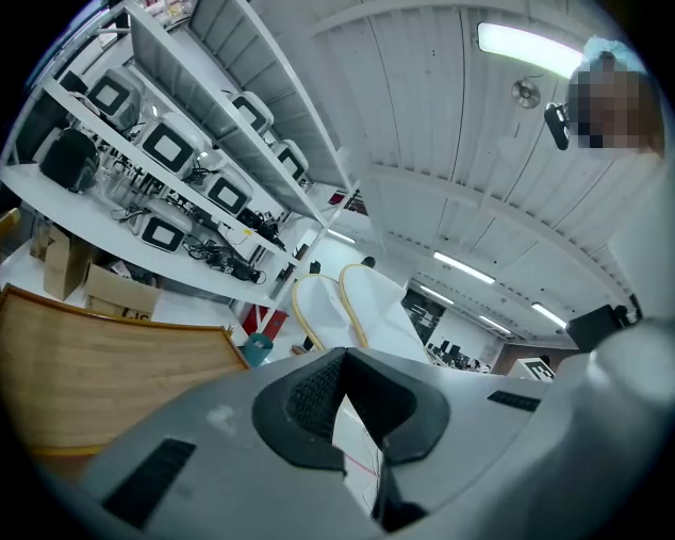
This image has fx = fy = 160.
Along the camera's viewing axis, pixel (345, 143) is 5.8 ft out.
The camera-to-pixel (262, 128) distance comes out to 2.4 ft.
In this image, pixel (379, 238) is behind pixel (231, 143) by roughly 10.1 ft.
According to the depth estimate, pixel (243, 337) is 4.2 ft from the camera.
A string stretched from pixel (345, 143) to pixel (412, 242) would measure 8.9 ft.
